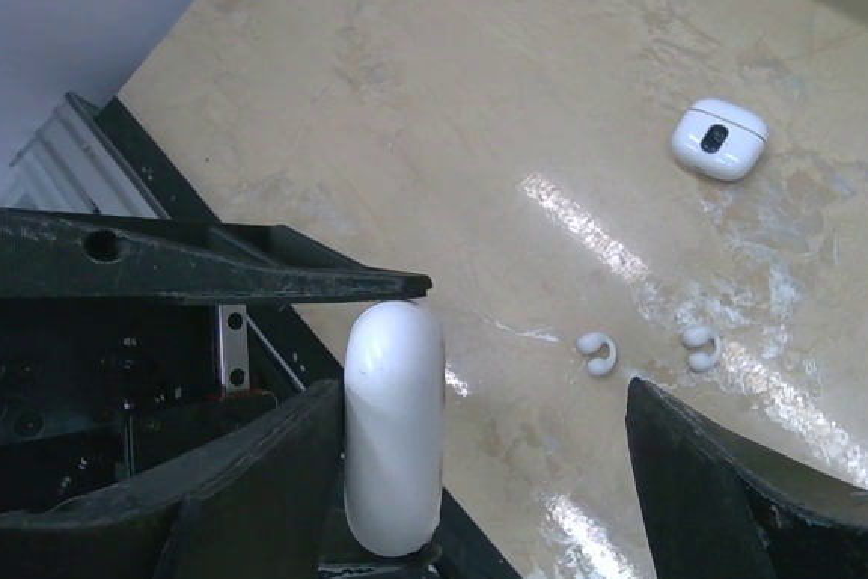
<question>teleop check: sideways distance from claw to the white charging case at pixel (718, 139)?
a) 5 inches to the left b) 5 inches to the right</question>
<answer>b</answer>
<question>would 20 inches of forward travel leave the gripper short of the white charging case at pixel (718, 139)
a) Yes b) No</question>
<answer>b</answer>
